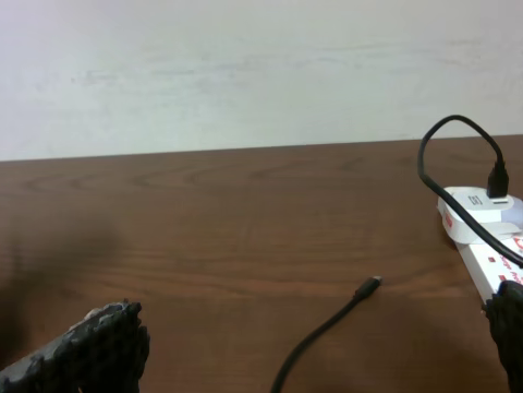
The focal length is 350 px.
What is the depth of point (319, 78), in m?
0.56
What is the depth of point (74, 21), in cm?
54.3
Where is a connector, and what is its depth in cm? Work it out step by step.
Location: (498, 179)
Endpoints: (497, 162), (497, 197)
Span in the image = 197 − 162 = 35 px
Physical span ≈ 3.2 cm
Depth = focal length × physical span / span in the image = 350 × 3.2 / 35 = 32.0 cm
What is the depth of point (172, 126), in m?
0.62
